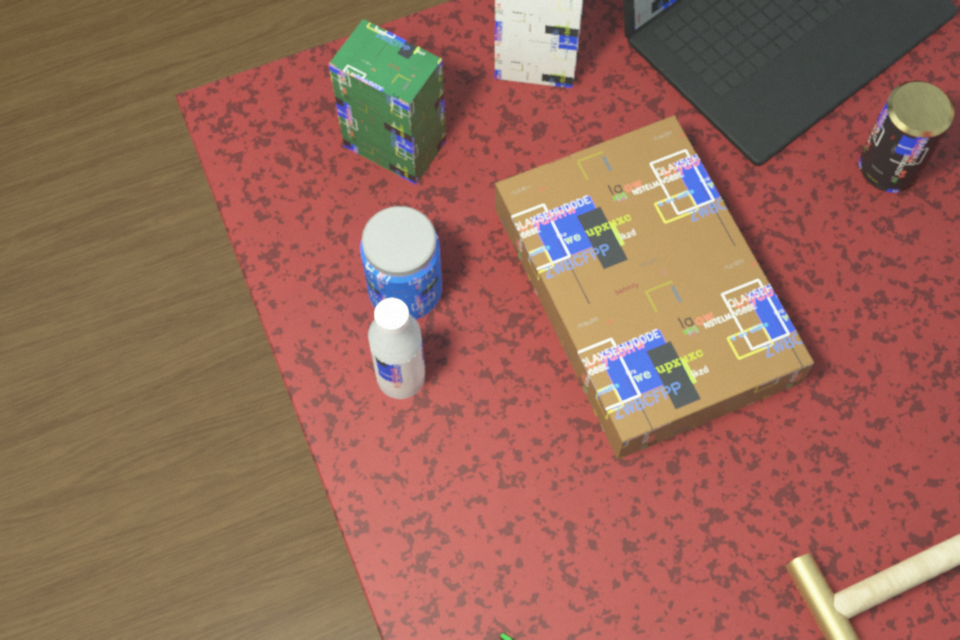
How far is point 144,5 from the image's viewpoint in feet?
8.84

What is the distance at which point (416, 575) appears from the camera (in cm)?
131.6

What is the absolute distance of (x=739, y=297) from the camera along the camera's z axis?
4.488 ft

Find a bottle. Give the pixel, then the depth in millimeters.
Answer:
[397, 350], 1279 millimeters

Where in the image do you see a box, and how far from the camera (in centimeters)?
(389, 100), 135.1 centimeters

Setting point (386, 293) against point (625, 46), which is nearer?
point (386, 293)

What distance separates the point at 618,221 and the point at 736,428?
0.24 m

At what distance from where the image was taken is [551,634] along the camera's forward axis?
1.29m

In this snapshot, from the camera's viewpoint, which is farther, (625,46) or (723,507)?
(625,46)

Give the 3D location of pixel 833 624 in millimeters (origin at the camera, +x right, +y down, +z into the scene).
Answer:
(324, 279, 1271)

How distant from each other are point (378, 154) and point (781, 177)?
43.2 cm

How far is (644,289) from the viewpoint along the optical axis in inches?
54.01

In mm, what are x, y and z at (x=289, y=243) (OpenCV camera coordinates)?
(-200, -80, 1456)

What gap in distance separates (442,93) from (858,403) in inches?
20.56

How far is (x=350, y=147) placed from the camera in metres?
1.49

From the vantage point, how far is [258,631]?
221.3 cm

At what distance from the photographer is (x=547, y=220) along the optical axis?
140.3 cm

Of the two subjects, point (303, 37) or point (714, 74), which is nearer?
point (714, 74)

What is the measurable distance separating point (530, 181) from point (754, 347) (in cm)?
28.3
